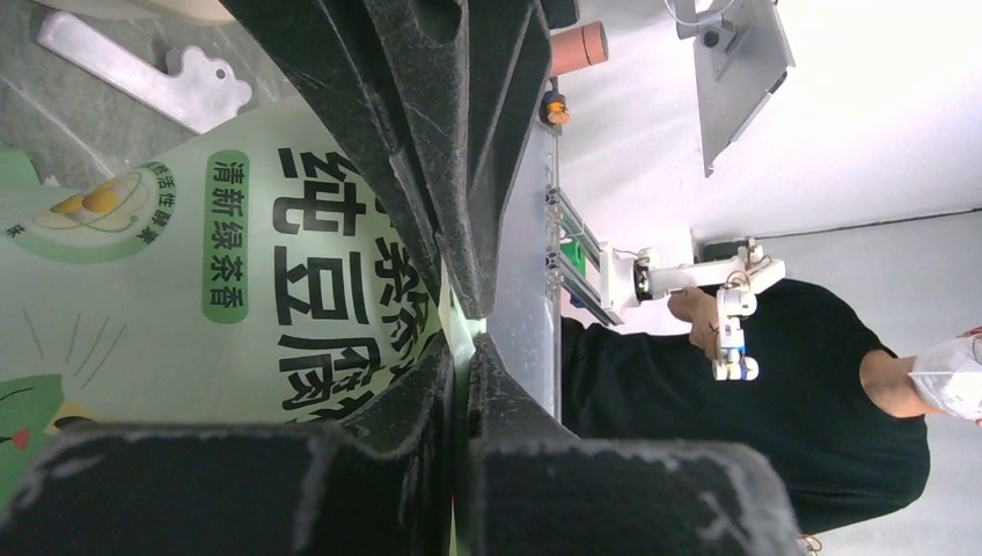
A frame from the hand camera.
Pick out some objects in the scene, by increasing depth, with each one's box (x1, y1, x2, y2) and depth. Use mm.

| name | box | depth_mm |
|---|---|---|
| gray metal panel | [694, 0, 794, 177] | 742 |
| green plastic object | [559, 240, 586, 276] | 932 |

